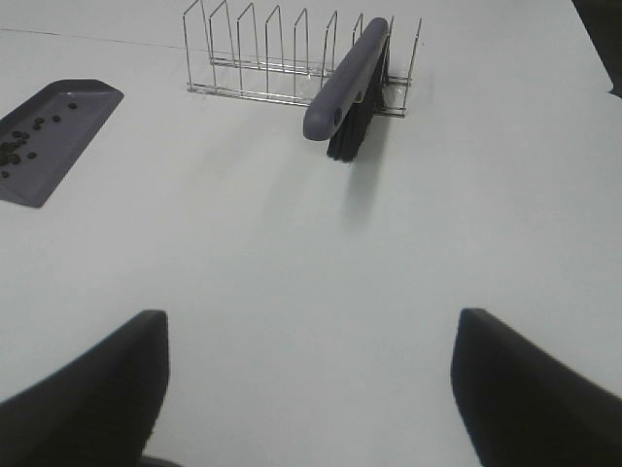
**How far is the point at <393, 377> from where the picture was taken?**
14.8 inches

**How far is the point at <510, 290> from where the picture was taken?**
17.3 inches

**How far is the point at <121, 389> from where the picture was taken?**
3.6 inches

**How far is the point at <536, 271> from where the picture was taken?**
17.9 inches

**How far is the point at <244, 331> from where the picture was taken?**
15.8 inches

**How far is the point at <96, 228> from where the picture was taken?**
18.9 inches

